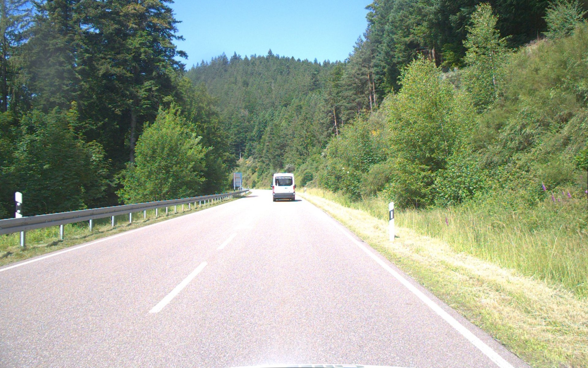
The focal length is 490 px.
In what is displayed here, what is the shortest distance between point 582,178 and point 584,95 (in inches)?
213

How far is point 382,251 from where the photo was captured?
11.7m

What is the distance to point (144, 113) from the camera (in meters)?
48.3

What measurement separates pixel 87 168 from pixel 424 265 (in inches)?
660

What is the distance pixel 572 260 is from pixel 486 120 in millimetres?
13427

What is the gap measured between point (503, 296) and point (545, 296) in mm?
540

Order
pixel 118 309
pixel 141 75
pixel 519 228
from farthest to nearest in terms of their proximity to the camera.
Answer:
1. pixel 141 75
2. pixel 519 228
3. pixel 118 309

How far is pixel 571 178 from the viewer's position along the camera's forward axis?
13703mm

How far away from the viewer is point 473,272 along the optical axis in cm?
853

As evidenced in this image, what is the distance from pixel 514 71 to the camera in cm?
2180

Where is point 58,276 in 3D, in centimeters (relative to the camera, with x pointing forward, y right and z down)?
(837, -408, 153)

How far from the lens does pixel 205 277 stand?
822 cm

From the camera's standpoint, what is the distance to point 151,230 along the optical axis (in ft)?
55.9

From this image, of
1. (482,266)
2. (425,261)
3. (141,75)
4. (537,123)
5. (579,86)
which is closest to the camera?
(482,266)

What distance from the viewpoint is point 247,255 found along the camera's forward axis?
35.4 feet

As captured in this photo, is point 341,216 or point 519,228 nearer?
point 519,228

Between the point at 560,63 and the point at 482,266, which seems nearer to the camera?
the point at 482,266

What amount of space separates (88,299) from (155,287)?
1.00 m

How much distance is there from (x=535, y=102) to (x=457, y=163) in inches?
134

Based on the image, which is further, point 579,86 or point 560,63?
point 560,63

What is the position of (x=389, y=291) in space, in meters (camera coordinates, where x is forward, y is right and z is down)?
(7.19, 1.32, 1.53)

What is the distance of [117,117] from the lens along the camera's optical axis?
171ft

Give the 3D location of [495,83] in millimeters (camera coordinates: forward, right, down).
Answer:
(22042, 8779, -4137)
